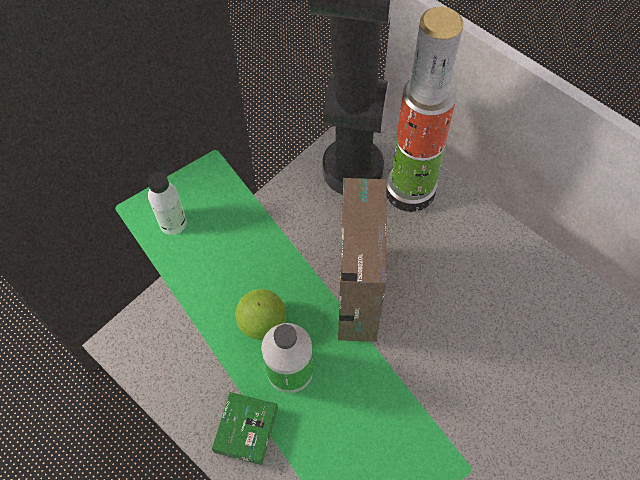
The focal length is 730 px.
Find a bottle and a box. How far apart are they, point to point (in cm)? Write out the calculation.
Bottle: pixel (288, 357), depth ≈ 96.7 cm
Box: pixel (245, 428), depth ≈ 101.5 cm
Offset across the image ≈ 12.3 cm
Depth offset = 101.5 - 96.7 = 4.8 cm
Straight-line distance = √(offset across the image² + depth offset²) = √(12.3² + 4.8²) = 13.2 cm
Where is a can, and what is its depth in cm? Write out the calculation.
Location: (424, 124)
Edge pixels: (400, 115), (450, 122)
Apparent span = √((450 - 400)² + (122 - 115)²) = 50 px
True span ≈ 7.0 cm
Depth = focal length × true span / apparent span = 730 × 7.0 / 50 = 102.2 cm
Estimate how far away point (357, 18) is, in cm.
78.3
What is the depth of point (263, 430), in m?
1.014
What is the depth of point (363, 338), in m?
1.091
